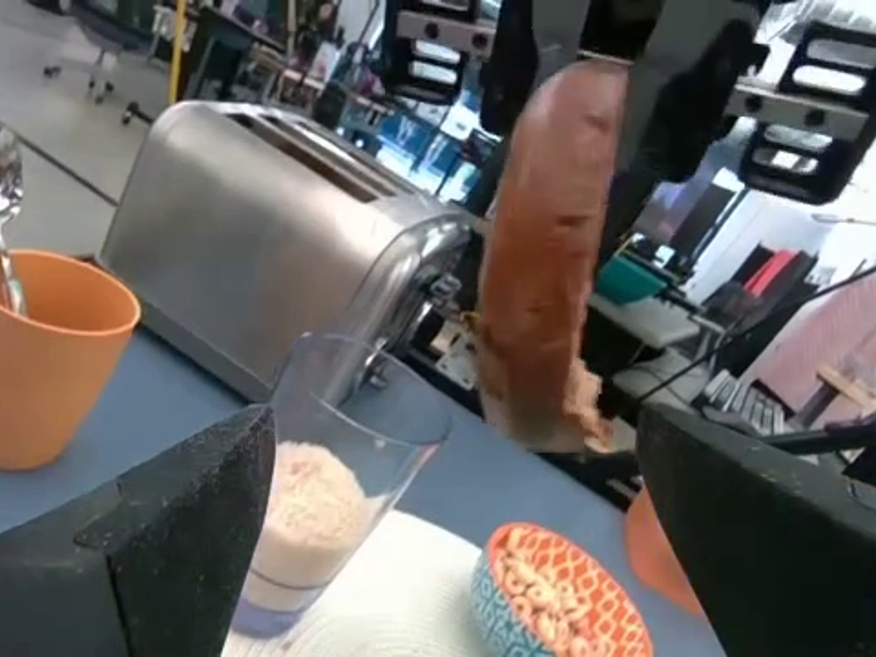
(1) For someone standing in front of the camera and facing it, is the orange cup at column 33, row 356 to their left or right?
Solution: Right
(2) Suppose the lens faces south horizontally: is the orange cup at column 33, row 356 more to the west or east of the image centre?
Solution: East
